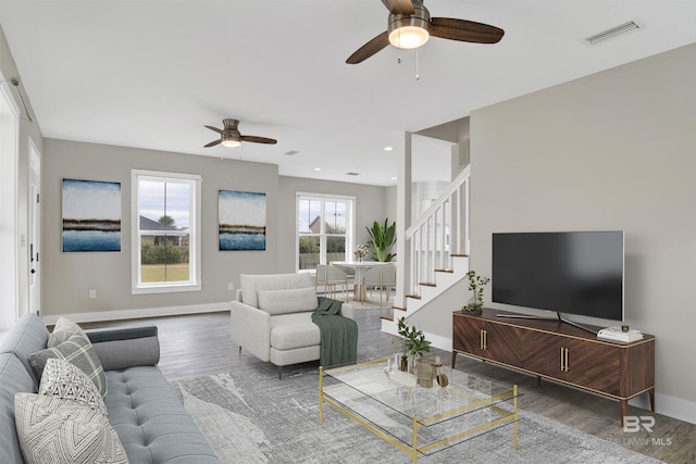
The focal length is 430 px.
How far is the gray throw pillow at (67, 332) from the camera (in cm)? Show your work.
Edges: (48, 339), (88, 339)
Actual size ≈ 22.0 cm
Size in the image = 88 − 48 = 40 px
Distance from the camera = focal length × actual size ÷ size in the image = 430 × 22.0 ÷ 40 = 236.5 cm
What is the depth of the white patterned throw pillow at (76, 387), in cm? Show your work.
Edges: (39, 386), (106, 408)
Actual size ≈ 27.4 cm
Size in the image = √((106 − 39)² + (408 − 386)²) = 71 px
Distance from the camera = focal length × actual size ÷ size in the image = 430 × 27.4 ÷ 71 = 165.9 cm
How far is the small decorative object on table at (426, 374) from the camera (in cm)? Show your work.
Edges: (425, 358), (425, 387)
Actual size ≈ 18.8 cm
Size in the image = 387 − 358 = 29 px
Distance from the camera = focal length × actual size ÷ size in the image = 430 × 18.8 ÷ 29 = 278.8 cm
